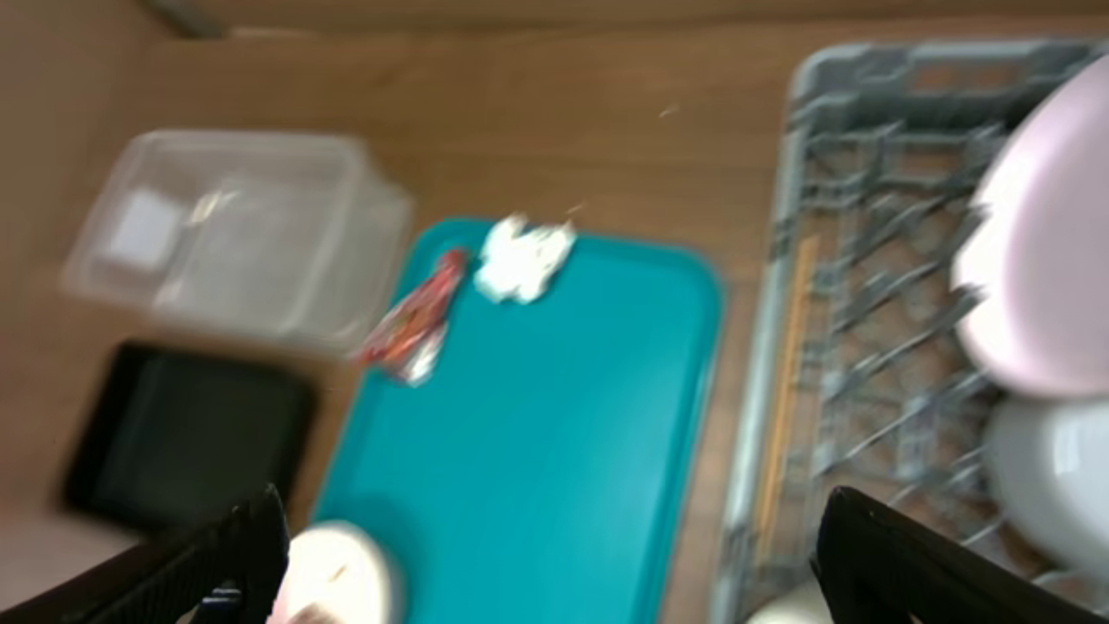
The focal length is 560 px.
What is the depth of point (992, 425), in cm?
33.6
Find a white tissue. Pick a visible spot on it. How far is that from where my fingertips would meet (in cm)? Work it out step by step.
Where the fingertips would meet: at (548, 516), depth ≈ 9.5 cm
White tissue: at (522, 257), depth ≈ 48.6 cm
Ahead = object depth − fingertip depth = 48.6 − 9.5 = 39.1 cm
Right of the fingertips ≈ -2.3 cm
Down from the fingertips ≈ -8.0 cm
Straight-line distance = √(ahead² + right² + down²) = √(39.1² + (-2.3)² + (-8.0)²) = 40.0 cm
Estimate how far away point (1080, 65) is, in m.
0.341
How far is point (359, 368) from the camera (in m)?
0.547
